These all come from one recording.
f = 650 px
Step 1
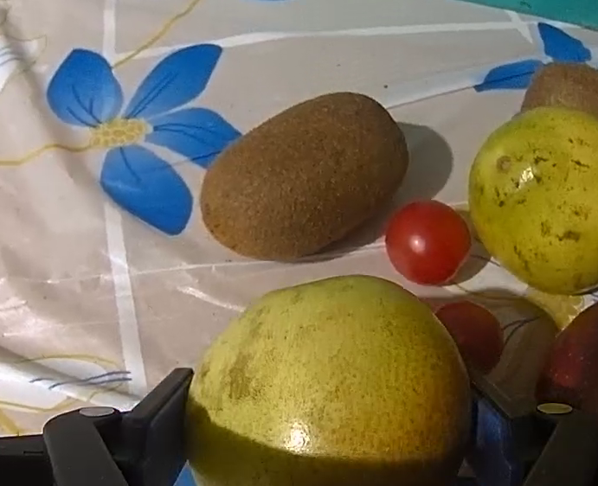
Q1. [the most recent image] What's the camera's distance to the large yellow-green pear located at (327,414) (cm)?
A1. The large yellow-green pear located at (327,414) has a depth from the camera of 11 centimetres.

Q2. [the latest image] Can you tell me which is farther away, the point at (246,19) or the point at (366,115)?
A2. Of the point at (246,19) and the point at (366,115), the camera is farther from the point at (246,19).

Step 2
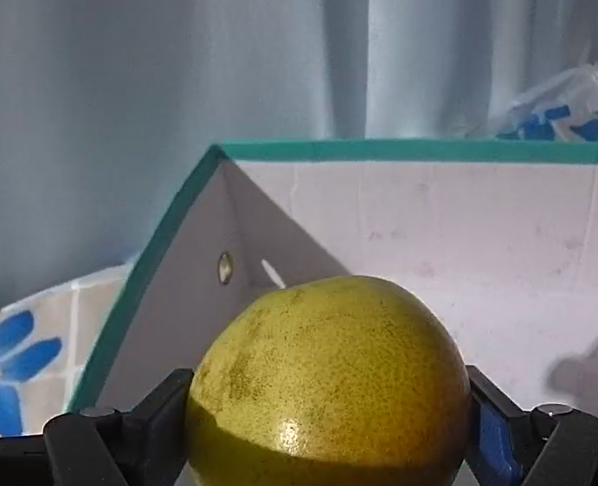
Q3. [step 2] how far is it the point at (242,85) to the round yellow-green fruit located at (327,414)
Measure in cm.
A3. As the crow flies, the point at (242,85) to the round yellow-green fruit located at (327,414) is 36 centimetres.

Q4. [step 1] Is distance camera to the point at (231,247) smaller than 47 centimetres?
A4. Yep.

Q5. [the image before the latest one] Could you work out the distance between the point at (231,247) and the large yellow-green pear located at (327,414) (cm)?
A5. distance from the point at (231,247) to the large yellow-green pear located at (327,414) is roughly 10 centimetres

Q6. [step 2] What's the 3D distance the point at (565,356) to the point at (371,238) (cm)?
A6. The point at (371,238) lies at a distance from the point at (565,356) of about 13 centimetres.

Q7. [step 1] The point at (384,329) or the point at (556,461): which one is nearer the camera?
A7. Of the point at (384,329) and the point at (556,461), nearest the camera position is the point at (556,461).

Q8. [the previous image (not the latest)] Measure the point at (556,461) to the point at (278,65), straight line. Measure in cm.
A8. A straight line from the point at (556,461) to the point at (278,65) would be 22 centimetres long.

